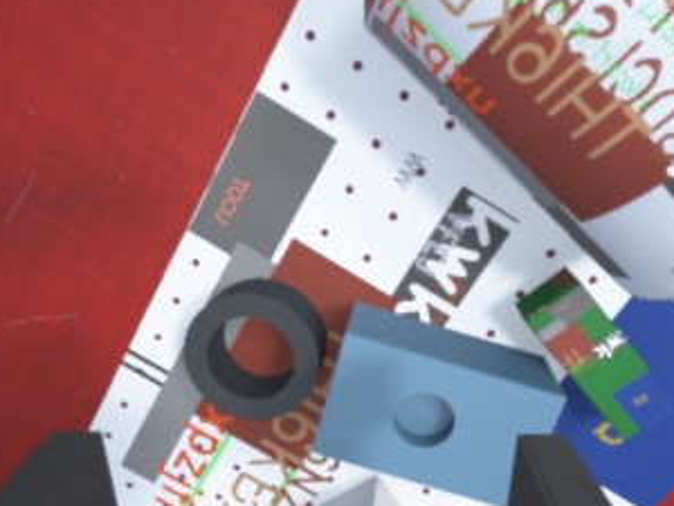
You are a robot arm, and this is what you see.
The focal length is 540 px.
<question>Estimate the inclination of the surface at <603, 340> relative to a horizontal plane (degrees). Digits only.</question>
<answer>0</answer>
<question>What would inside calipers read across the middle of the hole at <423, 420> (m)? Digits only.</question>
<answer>0.02</answer>
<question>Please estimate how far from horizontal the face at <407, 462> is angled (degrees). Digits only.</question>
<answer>0</answer>
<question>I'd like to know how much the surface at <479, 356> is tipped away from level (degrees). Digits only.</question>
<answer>90</answer>
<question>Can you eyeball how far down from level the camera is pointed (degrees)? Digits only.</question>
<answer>74</answer>
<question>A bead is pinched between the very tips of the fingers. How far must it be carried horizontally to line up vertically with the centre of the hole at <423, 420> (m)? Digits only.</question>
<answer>0.03</answer>
